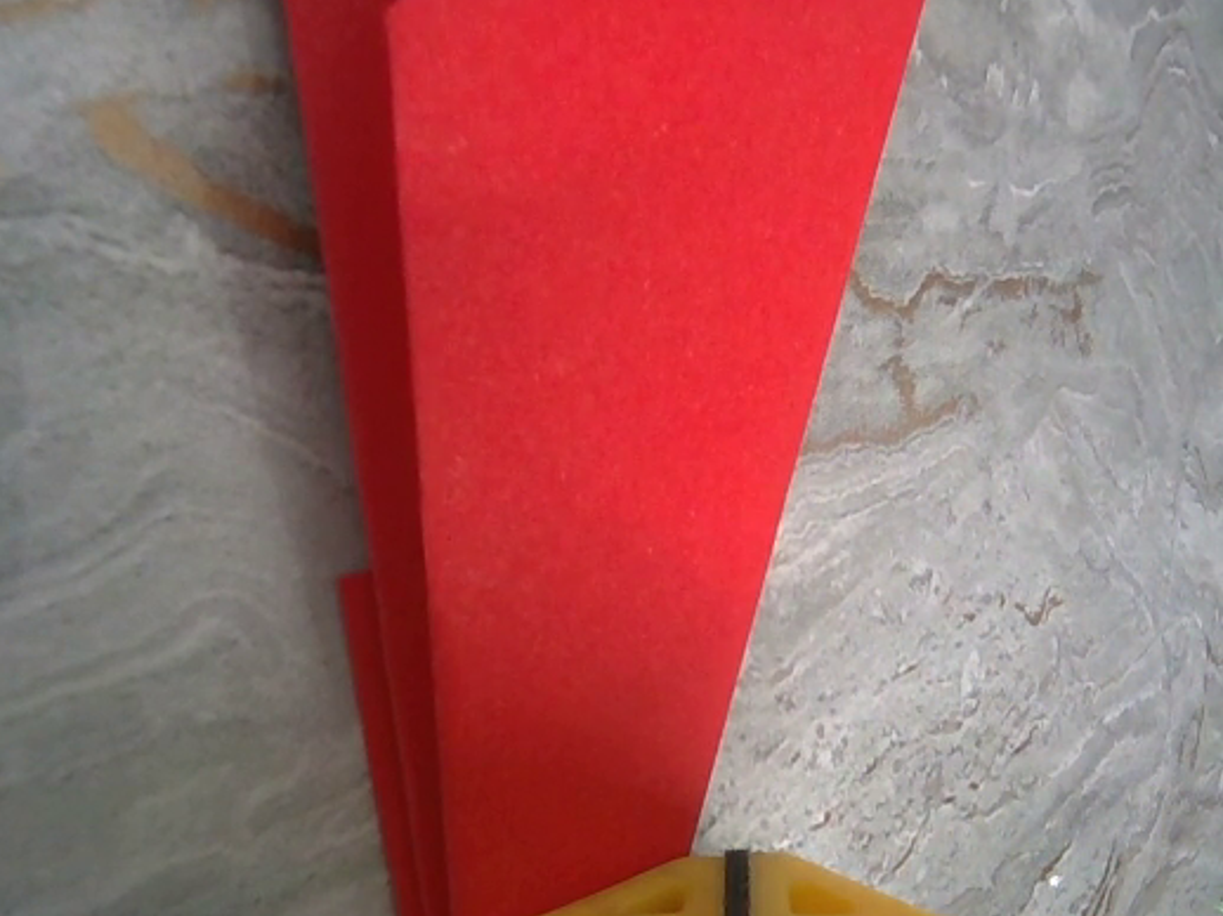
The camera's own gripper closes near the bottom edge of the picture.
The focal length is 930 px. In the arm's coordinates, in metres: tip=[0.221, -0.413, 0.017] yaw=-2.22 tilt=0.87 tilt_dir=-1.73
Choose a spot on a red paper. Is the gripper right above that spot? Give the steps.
Red paper: at (638, 171)
Where the gripper would land: (690, 891)
Error right in the picture ≈ -0.015 m
Error up in the picture ≈ 0.068 m
Picture right, in the arm's axes = (cos(yaw), sin(yaw)) = (cos(-2.22), sin(-2.22)) = (-0.605, -0.797)
Picture up, in the arm's axes = (-sin(yaw), cos(yaw)) = (0.797, -0.605)
Move = error right × picture right + error up × picture up = -0.015 × (-0.605, -0.797) + 0.068 × (0.797, -0.605) = (0.063, -0.029) m
New position = tip + move = (0.221, -0.413) + (0.063, -0.029) = (0.284, -0.442) m
Distance to move = √(0.063² + (-0.029)²) = 0.069 m
Lined up (within 0.02 m)? 0.069 ≥ 0.02, so no
